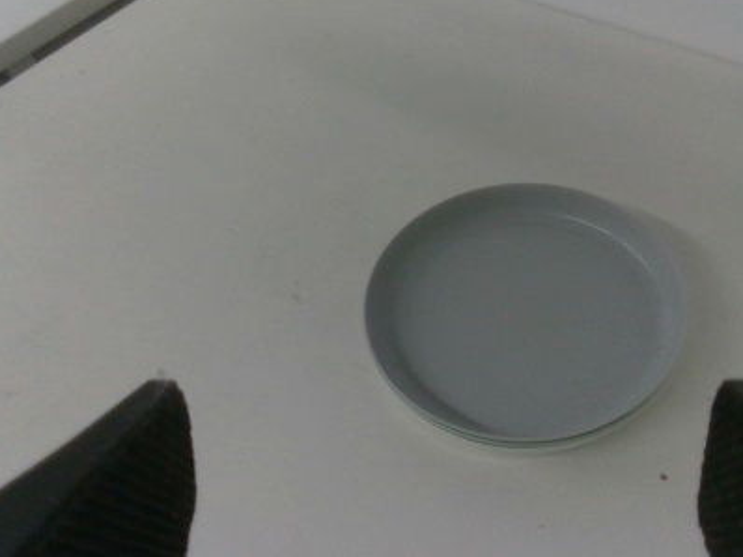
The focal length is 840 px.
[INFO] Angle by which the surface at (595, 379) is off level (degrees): 0 deg
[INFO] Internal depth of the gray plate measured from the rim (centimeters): 1.4 cm
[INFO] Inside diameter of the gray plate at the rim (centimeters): 17.7 cm
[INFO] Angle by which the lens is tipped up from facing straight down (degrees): 40 deg
